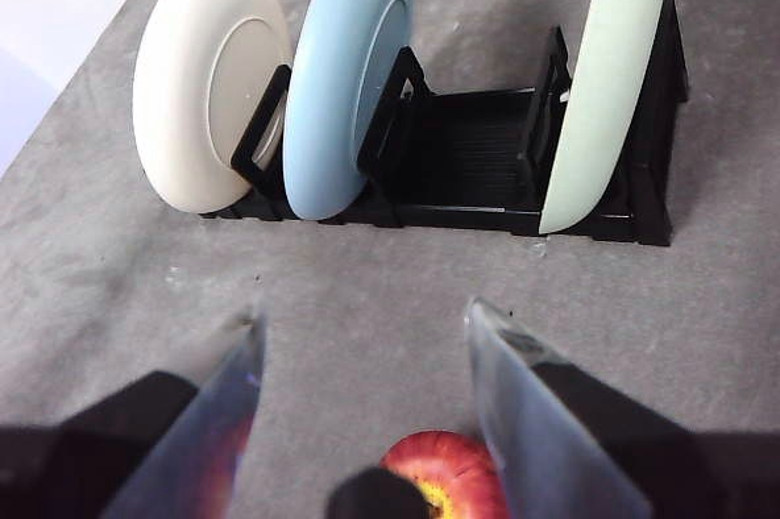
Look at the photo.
- lateral correction for the apple at (436, 472): right
- the apple at (436, 472) above/below tool axis (wrist cam) (centimetres; count up as positive): -14.0
- the rack at (464, 170) lateral offset from the jaws (centimetres; positive means right): +7.1
- remaining stroke from the jaw tips to the rack at (464, 170) (centimetres): 29.8
- the apple at (436, 472) forward separation from the gripper tips along the gripper's axis (centimetres): 9.2
